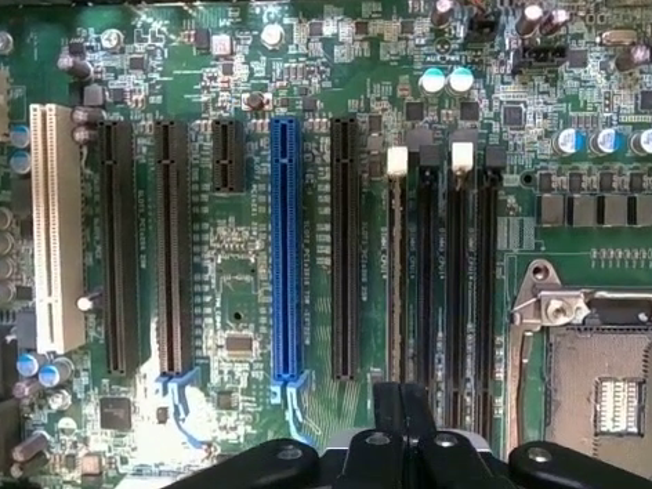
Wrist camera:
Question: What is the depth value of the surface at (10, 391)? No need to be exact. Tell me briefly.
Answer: Somewhere near 21 cm.

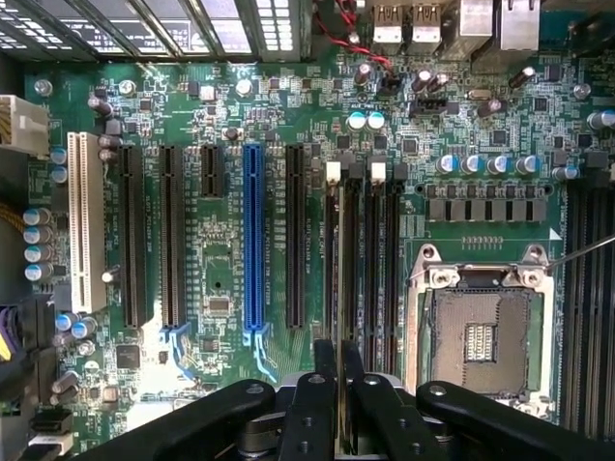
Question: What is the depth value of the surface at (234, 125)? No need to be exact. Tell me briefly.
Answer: Somewhere near 19 cm.

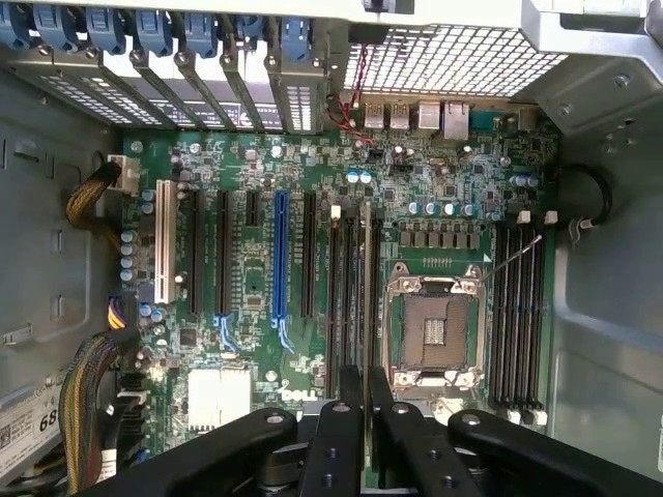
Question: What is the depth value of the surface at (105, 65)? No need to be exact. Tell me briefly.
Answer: Somewhere near 19 cm.

